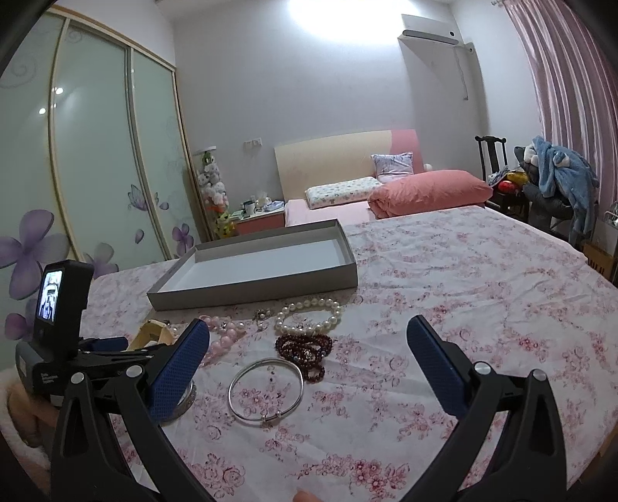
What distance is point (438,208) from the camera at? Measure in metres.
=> Close to 1.120 metres.
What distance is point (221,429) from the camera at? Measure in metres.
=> Close to 0.141 metres.
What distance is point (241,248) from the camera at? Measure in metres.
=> Close to 0.487 metres.
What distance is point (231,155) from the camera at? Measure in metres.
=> Close to 2.136 metres.
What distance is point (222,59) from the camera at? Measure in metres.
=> Close to 1.730 metres.
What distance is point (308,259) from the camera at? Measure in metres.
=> Close to 0.404 metres.
